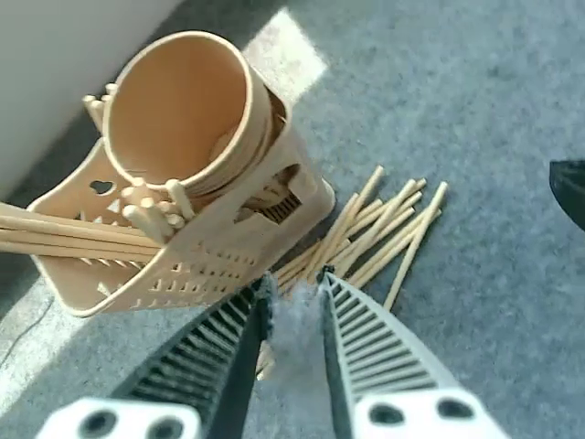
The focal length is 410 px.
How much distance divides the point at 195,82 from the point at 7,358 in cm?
36.3

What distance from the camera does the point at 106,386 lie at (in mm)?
371

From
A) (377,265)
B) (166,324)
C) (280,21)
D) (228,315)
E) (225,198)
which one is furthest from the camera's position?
(280,21)

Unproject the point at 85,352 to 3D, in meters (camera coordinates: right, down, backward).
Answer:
(-0.192, 0.122, -0.386)

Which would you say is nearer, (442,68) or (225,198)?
(225,198)

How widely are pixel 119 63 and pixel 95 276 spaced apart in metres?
0.283

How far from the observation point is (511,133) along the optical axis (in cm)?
32.7

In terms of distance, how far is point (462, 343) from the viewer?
30.0cm

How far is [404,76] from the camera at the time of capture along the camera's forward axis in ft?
1.200

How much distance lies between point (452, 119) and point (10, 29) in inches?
14.69

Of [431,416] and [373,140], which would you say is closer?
[431,416]

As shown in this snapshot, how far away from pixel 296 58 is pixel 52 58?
0.226 metres

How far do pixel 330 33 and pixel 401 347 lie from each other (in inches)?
14.57

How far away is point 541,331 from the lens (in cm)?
28.7

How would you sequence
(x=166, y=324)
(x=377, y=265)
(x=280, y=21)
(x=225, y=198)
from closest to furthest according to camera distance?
(x=225, y=198)
(x=377, y=265)
(x=166, y=324)
(x=280, y=21)

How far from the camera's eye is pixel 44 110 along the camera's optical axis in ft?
1.342

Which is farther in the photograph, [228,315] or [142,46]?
[142,46]

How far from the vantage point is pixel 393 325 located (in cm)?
10.4

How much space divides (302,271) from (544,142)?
0.700ft

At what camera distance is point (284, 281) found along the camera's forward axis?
1.126 feet

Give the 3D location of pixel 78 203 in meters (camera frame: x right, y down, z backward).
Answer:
(-0.122, -0.010, -0.237)

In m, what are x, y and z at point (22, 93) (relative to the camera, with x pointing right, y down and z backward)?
(-0.249, -0.118, -0.383)

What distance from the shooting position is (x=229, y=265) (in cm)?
27.9
